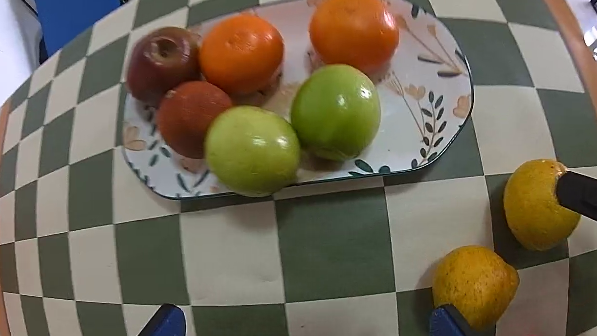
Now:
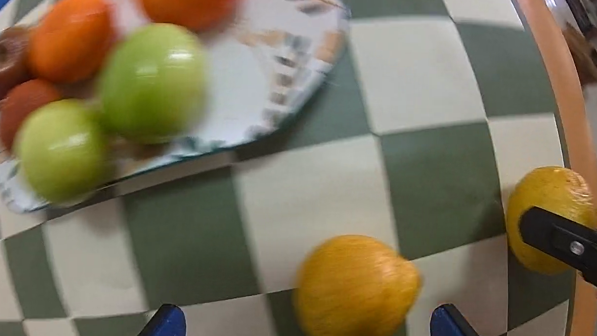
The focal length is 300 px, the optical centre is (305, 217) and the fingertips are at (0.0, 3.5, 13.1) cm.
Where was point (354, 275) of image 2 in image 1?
[479, 272]
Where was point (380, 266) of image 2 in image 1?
[494, 267]
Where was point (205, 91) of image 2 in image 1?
[378, 125]
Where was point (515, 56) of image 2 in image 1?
[578, 115]
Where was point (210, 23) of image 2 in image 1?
[374, 71]
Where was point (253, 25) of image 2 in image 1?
[403, 79]
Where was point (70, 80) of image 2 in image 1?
[239, 89]
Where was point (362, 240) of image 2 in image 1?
[481, 250]
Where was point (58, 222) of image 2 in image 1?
[198, 215]
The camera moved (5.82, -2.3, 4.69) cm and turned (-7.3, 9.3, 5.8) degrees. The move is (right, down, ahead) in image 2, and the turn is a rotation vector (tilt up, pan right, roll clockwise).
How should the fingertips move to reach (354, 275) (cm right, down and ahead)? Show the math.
Same point in image 1: (479, 272)
Lens distortion: too large to triangulate
Estimated depth ≈ 12.1 cm
Right of the camera = (x - centre x) · depth / focal length = (354 - 305) · 12.1 / 300 = 2.0 cm
Down from the camera = (y - centre y) · depth / focal length = (275 - 217) · 12.1 / 300 = 2.3 cm
Offset = (right, down, depth) - fingertips = (2.0, 2.3, 12.1) - (0.0, 3.5, 13.1) = (2.0, -1.2, -1.0) cm
Would the fingertips close on that exact spot? maybe
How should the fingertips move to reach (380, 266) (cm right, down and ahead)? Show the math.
Same point in image 1: (494, 267)
Lens distortion: large, but it mostly cancels out here
Without the rotation = (494, 267) rotated by (7.3, -9.3, -5.8) degrees = (432, 211)
Disparity in y = 211 - 266 = -55 px
Pixels from centre = 211 - 217 = -6 px
Depth = (focal length · move down - pixels from centre · move ahead) / disparity = (300 · (-2.3) - (-6) · 4.69) / (-55) = (-690 - (-28.14)) / (-55) = -661.86 / (-55) = 12.0 cm
Right of the camera = (x - centre x) · depth / focal length = (380 - 305) · 12.0 / 300 = 3.0 cm
Down from the camera = (y - centre y) · depth / focal length = (266 - 217) · 12.0 / 300 = 2.0 cm
Offset = (right, down, depth) - fingertips = (3.0, 2.0, 12.0) - (0.0, 3.5, 13.1) = (3.0, -1.5, -1.1) cm
Would the fingertips close on that exact spot? maybe
